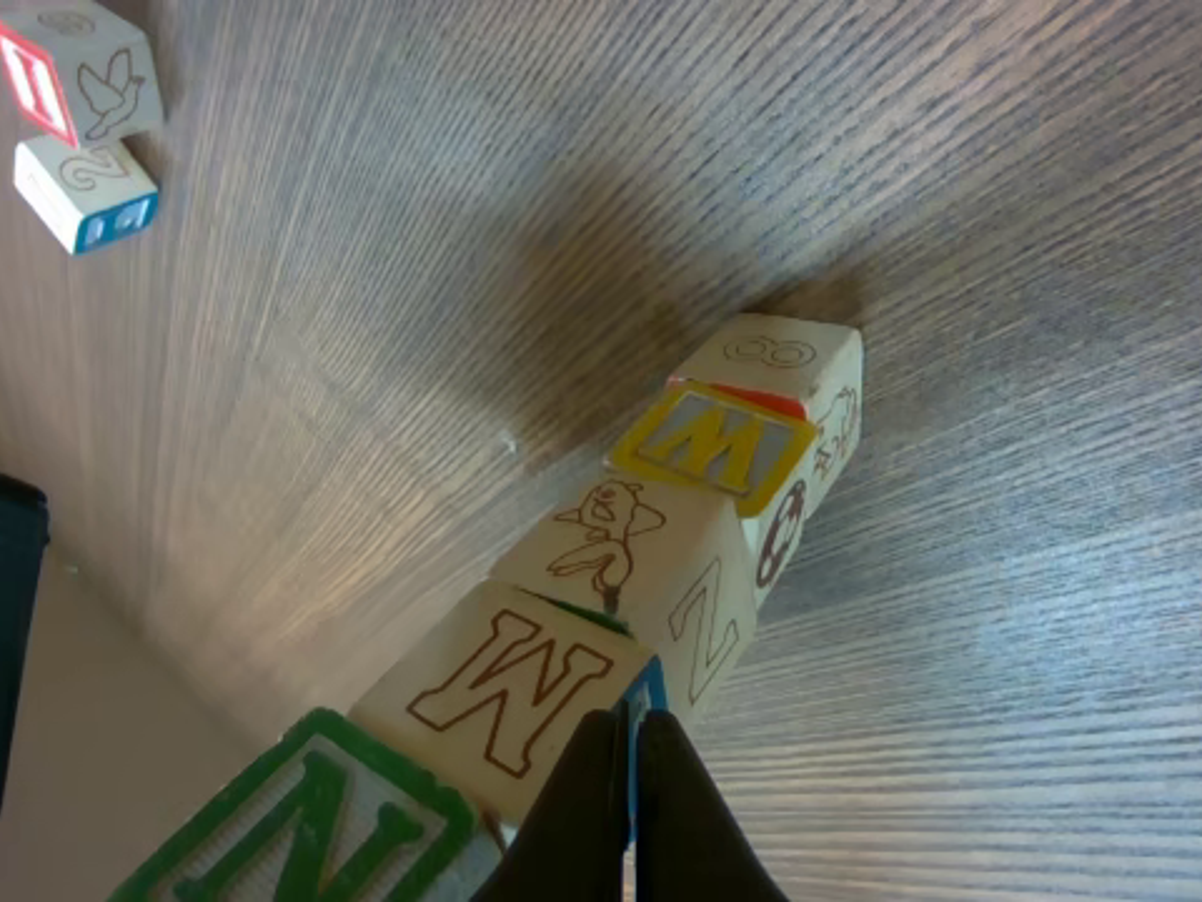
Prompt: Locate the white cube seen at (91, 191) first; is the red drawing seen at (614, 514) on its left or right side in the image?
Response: right

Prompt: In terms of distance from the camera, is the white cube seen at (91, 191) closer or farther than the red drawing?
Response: farther

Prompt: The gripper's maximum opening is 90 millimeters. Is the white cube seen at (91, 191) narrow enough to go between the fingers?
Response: Yep

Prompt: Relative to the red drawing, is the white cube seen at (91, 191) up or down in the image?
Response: up

